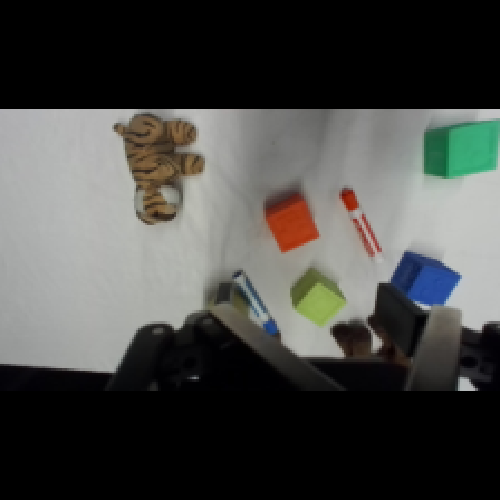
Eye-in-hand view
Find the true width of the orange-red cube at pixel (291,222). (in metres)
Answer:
Roughly 0.055 m.
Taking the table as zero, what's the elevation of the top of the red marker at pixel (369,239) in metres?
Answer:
Roughly 0.016 m.
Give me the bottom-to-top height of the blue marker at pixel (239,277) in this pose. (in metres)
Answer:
Roughly 0.016 m.
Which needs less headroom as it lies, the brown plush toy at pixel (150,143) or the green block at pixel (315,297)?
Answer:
The green block.
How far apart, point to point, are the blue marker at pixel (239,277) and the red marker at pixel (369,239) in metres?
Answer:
Roughly 0.203 m.
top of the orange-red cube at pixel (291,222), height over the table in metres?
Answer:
Roughly 0.049 m.
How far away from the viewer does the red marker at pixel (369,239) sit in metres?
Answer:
Roughly 0.396 m.
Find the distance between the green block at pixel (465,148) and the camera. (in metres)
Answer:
Roughly 0.315 m.
